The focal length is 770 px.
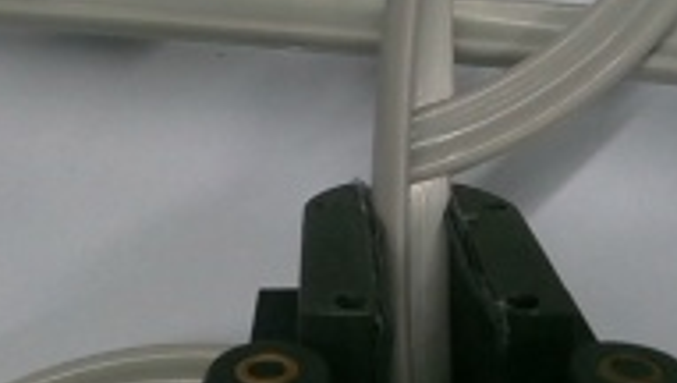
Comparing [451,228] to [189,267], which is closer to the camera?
[451,228]

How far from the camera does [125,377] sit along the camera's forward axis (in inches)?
3.68

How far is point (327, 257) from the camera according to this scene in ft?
0.275

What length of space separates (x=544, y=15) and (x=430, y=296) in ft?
0.121

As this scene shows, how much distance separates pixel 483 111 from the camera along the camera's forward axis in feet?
0.300

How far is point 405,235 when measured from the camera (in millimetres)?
91

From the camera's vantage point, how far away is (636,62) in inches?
3.58

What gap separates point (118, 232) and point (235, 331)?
2.6 centimetres

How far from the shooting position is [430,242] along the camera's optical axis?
91mm

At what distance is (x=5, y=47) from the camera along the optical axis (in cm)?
13.5

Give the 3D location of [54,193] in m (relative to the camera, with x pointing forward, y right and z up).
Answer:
(0.128, -0.047, 0.000)

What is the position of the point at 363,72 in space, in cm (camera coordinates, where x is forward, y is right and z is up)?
(13.3, 0.4, 2.0)

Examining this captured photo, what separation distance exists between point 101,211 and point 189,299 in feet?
0.070

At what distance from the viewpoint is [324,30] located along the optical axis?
0.314 feet

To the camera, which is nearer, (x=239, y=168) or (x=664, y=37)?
(x=664, y=37)

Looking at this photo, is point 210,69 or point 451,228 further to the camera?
point 210,69

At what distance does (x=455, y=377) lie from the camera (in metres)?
0.085

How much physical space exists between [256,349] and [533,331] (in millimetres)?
26

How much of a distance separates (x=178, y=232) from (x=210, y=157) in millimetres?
14

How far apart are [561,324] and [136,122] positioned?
0.084 m

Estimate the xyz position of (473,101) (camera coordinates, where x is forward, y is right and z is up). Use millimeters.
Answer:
(92, 16, 11)
